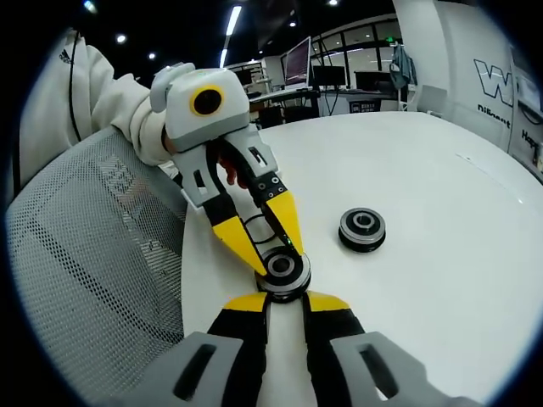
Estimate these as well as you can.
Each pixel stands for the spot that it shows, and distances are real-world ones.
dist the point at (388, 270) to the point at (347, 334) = 8.3 cm.
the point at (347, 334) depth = 6.0 cm.
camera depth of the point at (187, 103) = 10.3 cm.
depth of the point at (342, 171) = 25.0 cm.
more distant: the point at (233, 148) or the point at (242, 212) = The point at (242, 212).
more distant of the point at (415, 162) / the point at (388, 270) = The point at (415, 162).
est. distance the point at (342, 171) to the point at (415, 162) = 15.2 cm.
